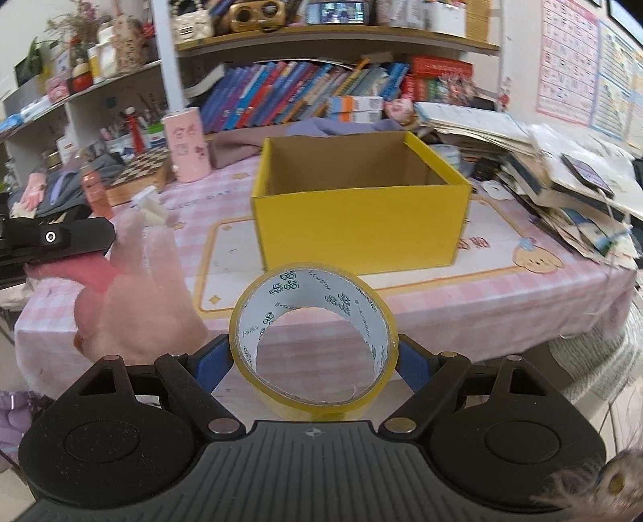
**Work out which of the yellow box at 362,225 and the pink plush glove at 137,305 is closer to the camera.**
The pink plush glove

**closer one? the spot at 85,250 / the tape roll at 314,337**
The spot at 85,250

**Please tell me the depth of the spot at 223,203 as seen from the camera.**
53.1 centimetres

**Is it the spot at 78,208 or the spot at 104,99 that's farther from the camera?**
The spot at 104,99

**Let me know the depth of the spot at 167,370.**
7.8 centimetres

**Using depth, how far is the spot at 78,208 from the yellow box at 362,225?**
67.4 centimetres

